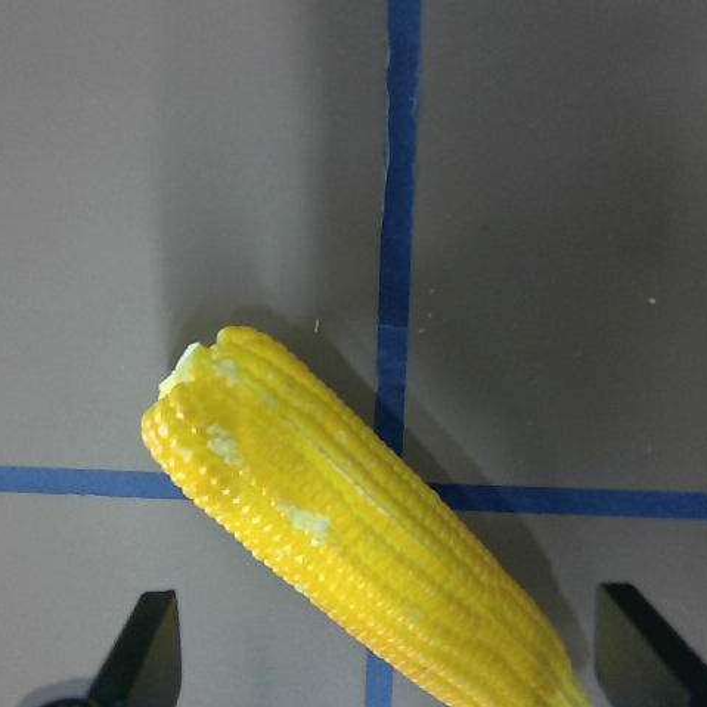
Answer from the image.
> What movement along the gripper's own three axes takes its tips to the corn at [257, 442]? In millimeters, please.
32 to the left, 32 up, 28 forward
